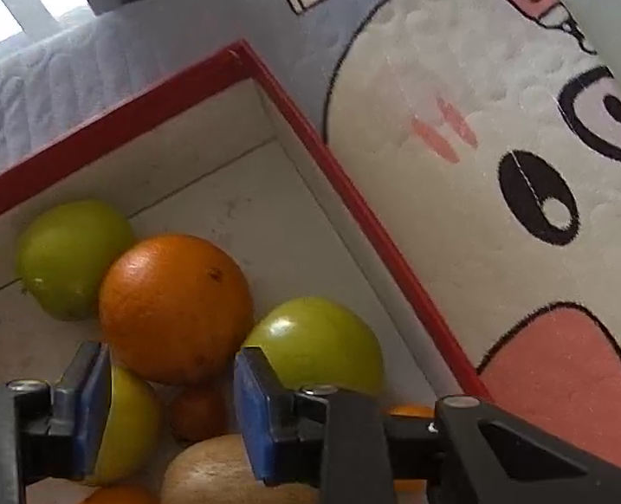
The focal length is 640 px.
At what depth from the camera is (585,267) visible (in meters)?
0.244

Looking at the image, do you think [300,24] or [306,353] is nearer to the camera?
[306,353]

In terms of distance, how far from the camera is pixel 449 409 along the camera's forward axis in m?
0.093

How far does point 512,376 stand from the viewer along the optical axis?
0.235 meters

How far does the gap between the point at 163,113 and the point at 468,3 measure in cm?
16.3

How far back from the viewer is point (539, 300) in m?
0.244

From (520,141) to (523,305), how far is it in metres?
0.073

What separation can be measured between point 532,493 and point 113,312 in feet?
0.599

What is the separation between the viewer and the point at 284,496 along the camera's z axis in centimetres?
18.8

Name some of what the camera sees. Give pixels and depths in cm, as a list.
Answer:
- small red-orange fruit (198, 410): 23.2 cm
- kiwi (233, 492): 19.0 cm

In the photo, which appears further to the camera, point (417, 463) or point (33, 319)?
point (33, 319)

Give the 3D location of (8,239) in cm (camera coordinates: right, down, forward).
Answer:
(-13.3, -0.4, 26.4)

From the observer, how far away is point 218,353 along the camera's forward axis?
0.225 metres

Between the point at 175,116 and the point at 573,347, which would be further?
the point at 175,116

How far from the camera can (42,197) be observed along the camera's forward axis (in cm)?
25.5

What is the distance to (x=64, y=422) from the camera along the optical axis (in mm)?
91

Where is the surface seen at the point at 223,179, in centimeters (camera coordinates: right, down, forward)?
(-3.9, -3.3, 29.3)

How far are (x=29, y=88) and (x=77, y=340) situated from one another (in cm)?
15.4
